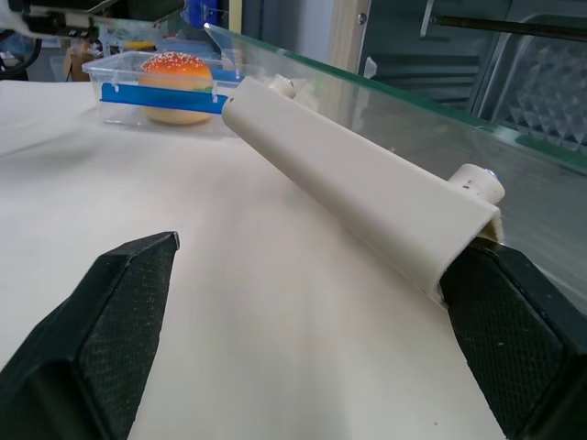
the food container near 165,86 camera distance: 40.8 cm
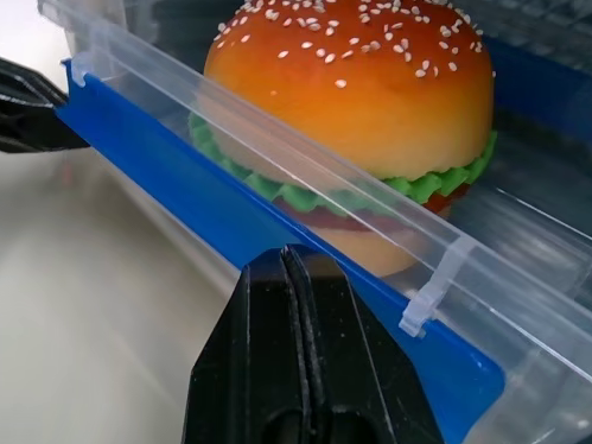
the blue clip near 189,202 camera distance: 13.6 cm
